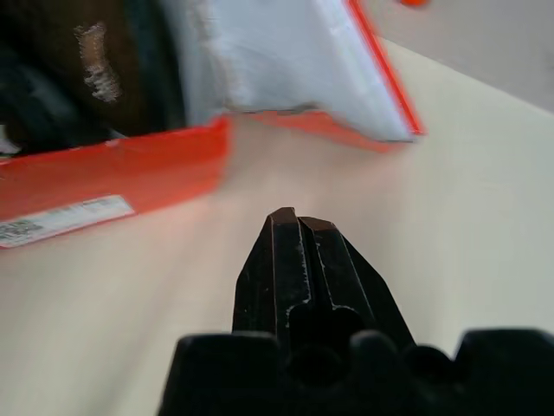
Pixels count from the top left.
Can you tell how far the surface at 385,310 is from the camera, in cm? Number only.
6.2
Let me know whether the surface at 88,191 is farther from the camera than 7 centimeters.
yes
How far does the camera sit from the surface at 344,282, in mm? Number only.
65
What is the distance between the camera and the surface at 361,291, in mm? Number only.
65
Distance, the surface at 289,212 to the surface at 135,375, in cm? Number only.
11.3
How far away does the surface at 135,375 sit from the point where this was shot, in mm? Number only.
147
